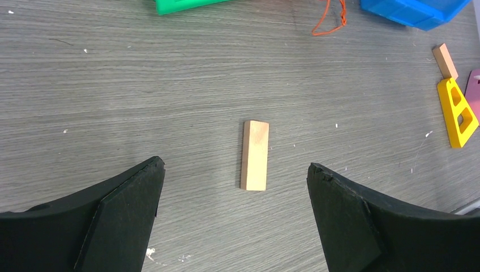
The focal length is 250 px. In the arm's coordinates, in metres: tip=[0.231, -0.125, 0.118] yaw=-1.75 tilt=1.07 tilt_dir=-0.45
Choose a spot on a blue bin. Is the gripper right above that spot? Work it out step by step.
Blue bin: at (424, 14)
Going straight down, the gripper lands at: (189, 168)
Gap right in the image ≈ 0.346 m
Gap up in the image ≈ 0.238 m
Image right, in the arm's axes = (cos(yaw), sin(yaw)) = (cos(-1.75), sin(-1.75)) = (-0.178, -0.984)
Image up, in the arm's axes = (-sin(yaw), cos(yaw)) = (0.984, -0.178)
Move = gap right * image right + gap up * image up = 0.346 * (-0.178, -0.984) + 0.238 * (0.984, -0.178) = (0.173, -0.383) m
New position = tip + move = (0.231, -0.125) + (0.173, -0.383) = (0.404, -0.508) m
Length of the move = sqrt(0.173^2 + (-0.383)^2) = 0.420 m
Lined up (within 0.02 m)? 0.420 >= 0.02, so no
